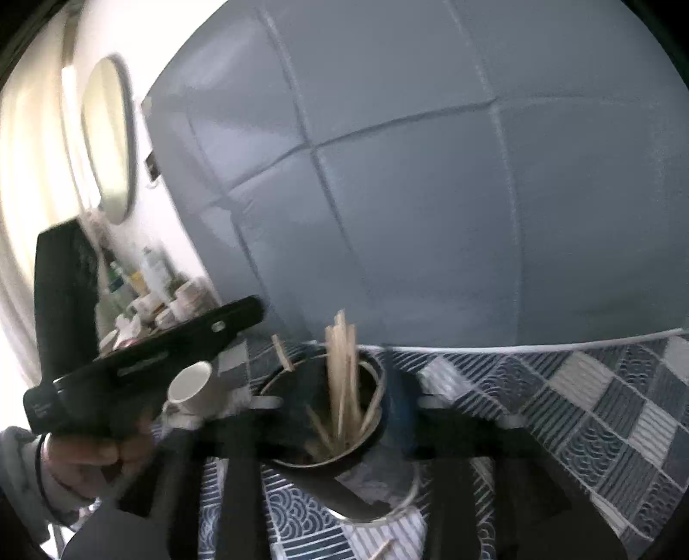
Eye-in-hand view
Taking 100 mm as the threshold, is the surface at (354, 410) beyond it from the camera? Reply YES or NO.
YES.

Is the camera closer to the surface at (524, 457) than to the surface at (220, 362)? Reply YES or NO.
YES.

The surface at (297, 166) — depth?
301 mm.

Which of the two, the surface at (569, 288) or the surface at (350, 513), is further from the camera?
The surface at (569, 288).

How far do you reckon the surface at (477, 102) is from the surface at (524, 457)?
267 mm.

